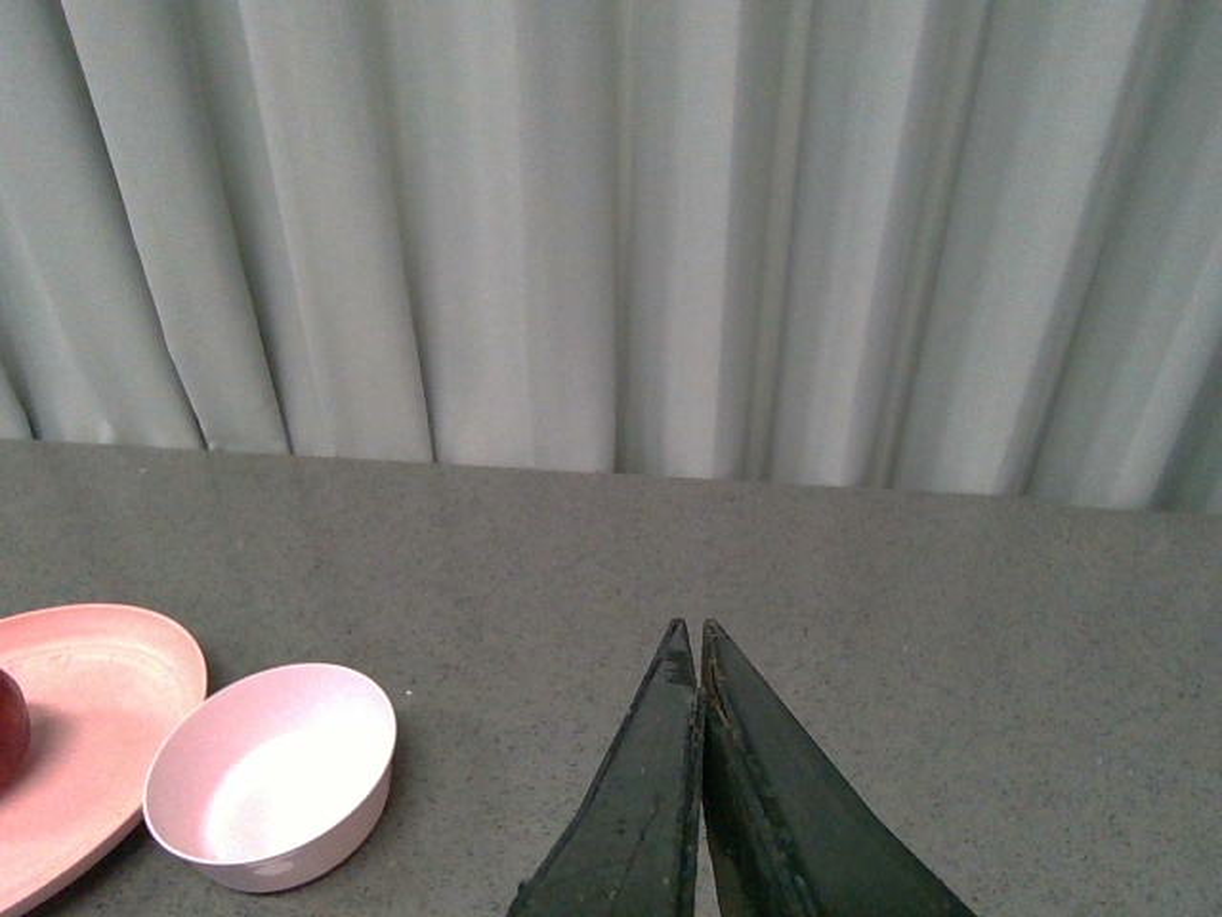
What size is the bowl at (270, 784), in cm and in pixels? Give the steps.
True size ~ 11.9 cm
Opposite edges: (209, 876), (344, 668)
Apparent size = sqrt((344 - 209)**2 + (876 - 668)**2) = 248 px
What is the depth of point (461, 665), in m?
0.50
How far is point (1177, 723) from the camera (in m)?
0.46
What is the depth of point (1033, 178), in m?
0.57
